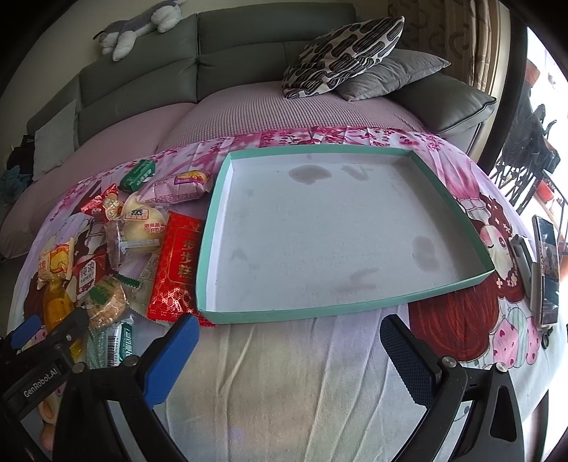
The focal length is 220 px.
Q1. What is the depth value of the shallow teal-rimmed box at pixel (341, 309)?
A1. 159 millimeters

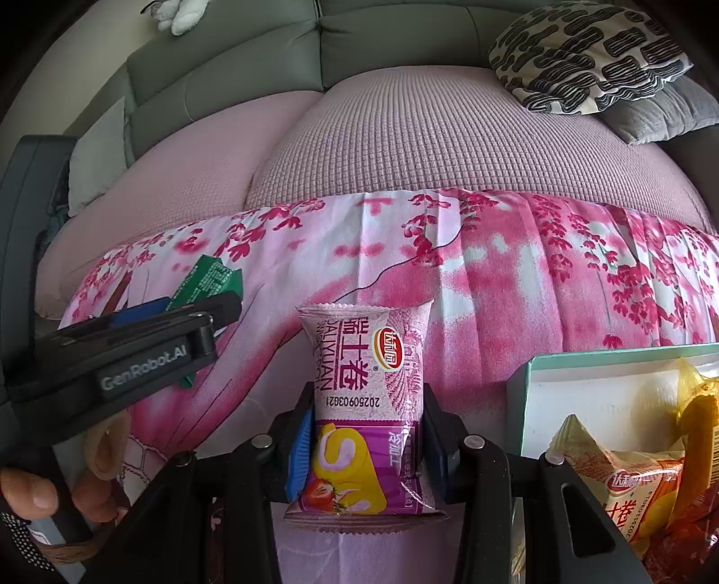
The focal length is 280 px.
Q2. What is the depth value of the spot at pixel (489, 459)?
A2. 66 millimeters

